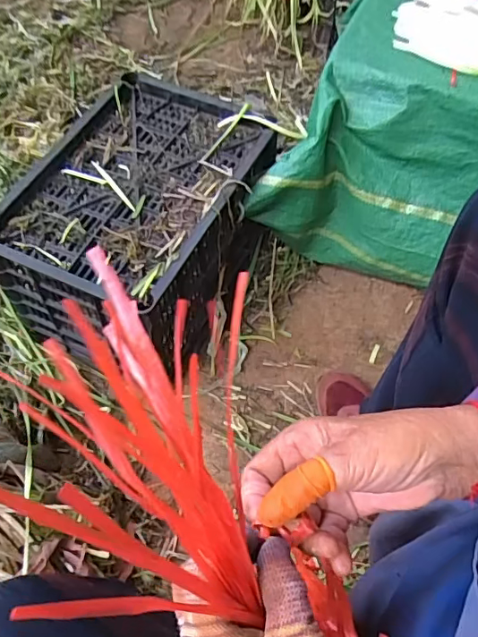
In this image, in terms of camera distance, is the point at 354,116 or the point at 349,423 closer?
the point at 349,423

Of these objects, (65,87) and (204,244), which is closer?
(204,244)

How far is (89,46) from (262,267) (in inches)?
28.03

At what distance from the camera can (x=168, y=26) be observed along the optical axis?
1.330 meters

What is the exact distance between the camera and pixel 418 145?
76.9 cm

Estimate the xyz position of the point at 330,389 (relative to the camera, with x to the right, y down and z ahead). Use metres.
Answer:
(0.139, 0.113, 0.766)

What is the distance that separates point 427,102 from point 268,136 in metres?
0.214

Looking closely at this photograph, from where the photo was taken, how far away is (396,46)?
0.774 m

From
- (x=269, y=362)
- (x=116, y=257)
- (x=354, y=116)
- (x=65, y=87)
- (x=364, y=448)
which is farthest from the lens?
(x=65, y=87)

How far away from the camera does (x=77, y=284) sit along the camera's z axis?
2.075 ft

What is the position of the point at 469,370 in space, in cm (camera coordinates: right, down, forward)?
(20.5, 5.0, 45.8)

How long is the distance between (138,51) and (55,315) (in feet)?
2.582

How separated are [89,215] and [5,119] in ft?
1.631

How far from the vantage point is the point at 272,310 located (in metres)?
0.890

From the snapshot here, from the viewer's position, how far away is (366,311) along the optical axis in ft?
2.987

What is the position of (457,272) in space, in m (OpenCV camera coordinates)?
(0.188, -0.035, 0.459)

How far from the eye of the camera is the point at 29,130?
40.12 inches

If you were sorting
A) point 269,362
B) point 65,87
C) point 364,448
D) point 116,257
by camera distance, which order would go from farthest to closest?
point 65,87 → point 269,362 → point 116,257 → point 364,448

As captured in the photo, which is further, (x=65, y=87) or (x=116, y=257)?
(x=65, y=87)

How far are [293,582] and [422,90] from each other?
66.6 cm

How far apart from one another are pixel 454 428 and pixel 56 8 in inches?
54.65

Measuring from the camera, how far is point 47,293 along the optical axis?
70.4cm

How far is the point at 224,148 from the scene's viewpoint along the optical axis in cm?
81.0
